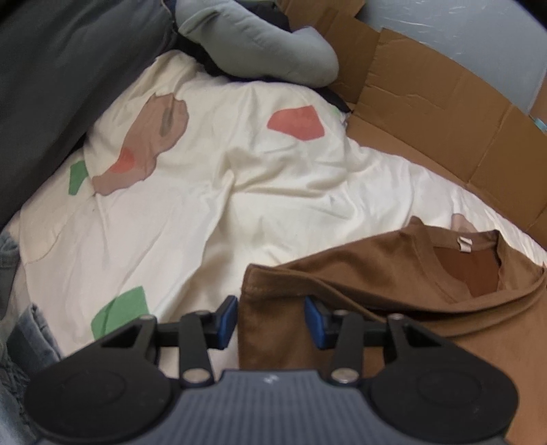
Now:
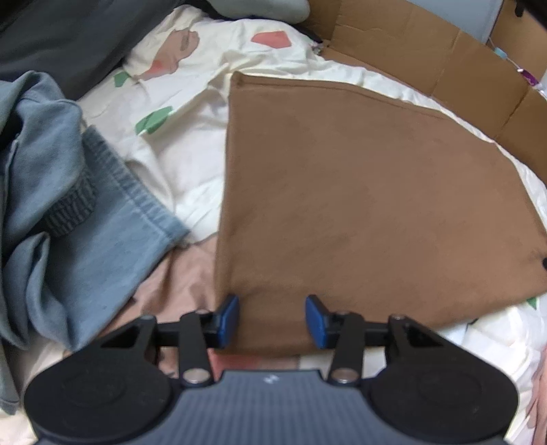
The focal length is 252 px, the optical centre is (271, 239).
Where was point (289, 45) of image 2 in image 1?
[321, 133]
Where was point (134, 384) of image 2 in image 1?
on the gripper
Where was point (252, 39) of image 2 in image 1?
[269, 124]
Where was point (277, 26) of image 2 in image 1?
[303, 97]
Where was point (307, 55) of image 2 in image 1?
[345, 148]
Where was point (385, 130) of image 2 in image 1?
[450, 298]
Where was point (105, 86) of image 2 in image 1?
[59, 184]
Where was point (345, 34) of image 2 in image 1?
[376, 98]
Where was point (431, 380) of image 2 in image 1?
on the gripper
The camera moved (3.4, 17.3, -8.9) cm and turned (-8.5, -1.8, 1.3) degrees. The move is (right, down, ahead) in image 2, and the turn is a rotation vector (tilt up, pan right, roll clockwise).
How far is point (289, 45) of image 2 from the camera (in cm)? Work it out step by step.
Match in image 1: (321, 133)
Lens distortion: too large to triangulate
Depth by eye ≈ 34.8 cm
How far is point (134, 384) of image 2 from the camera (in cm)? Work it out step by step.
Match in image 1: it moves with the camera, so can't triangulate
Depth by eye ≈ 5.0 cm
